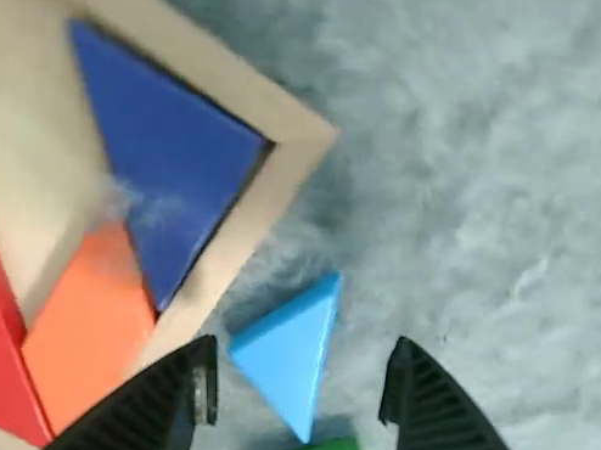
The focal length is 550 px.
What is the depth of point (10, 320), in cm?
13.5
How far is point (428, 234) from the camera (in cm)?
13.6
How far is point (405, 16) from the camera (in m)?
0.12
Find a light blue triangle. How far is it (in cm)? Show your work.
Location: (291, 342)
Edge pixels: (230, 338), (325, 358)
Span in pixels = √((325 − 230)² + (358 − 338)²) = 97 px
Real span ≈ 2.5 cm
Depth = focal length × real span ÷ span in pixels = 550 × 2.5 ÷ 97 = 14.2 cm
